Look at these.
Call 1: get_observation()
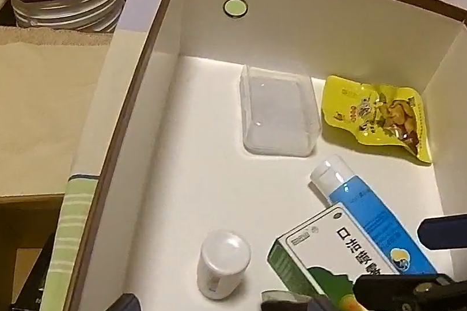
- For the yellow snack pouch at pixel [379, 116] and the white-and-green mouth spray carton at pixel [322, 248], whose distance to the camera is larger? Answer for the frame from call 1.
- That would be the yellow snack pouch.
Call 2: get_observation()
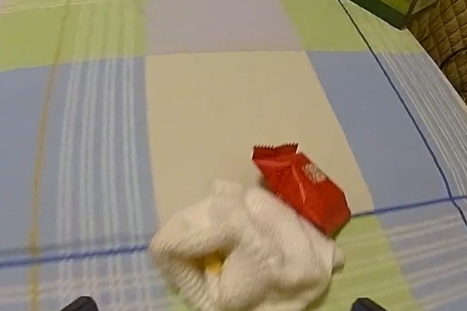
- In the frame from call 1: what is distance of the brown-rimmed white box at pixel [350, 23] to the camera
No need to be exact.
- Close to 32 cm.
